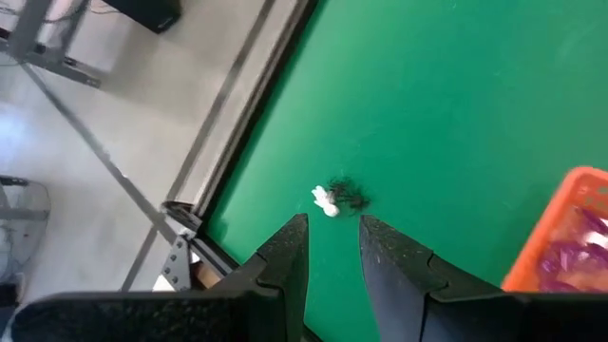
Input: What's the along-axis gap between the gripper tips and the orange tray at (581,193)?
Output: 93 millimetres.
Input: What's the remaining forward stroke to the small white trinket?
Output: 201 millimetres.
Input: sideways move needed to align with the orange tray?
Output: Right: 176 millimetres.
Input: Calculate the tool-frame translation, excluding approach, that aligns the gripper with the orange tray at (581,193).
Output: Right: 176 millimetres / down: 27 millimetres.
